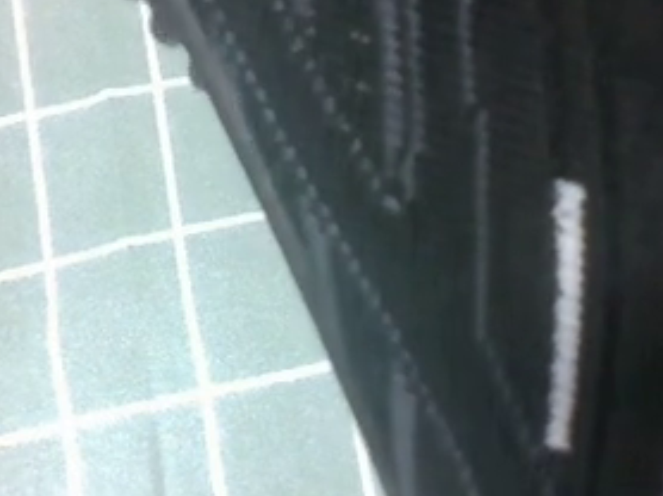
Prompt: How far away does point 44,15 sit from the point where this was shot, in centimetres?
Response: 46.7 cm.

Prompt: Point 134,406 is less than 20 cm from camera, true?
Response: No.

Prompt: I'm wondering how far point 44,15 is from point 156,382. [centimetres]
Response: 12.9 cm.

